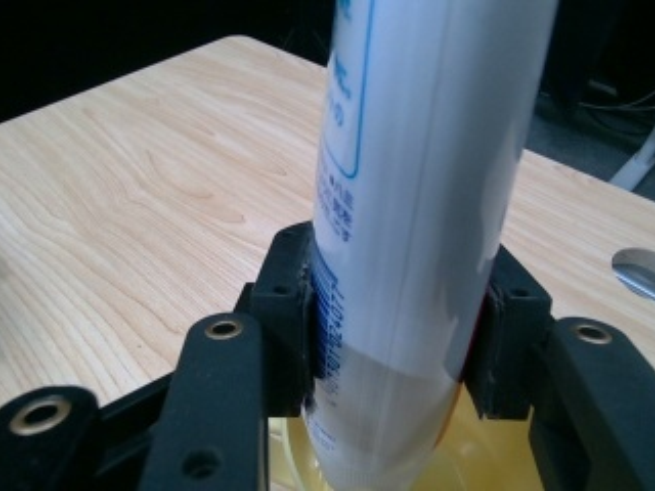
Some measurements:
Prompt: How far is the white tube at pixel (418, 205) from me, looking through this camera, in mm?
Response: 59 millimeters

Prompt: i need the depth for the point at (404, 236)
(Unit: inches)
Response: 2.4 inches

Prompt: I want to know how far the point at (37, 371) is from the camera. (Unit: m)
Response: 0.266 meters

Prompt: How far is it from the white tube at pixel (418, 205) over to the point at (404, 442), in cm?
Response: 5.2 centimeters

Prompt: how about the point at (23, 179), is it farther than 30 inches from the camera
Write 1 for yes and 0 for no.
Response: 0

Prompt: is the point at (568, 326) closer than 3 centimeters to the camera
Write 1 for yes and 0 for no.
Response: 0

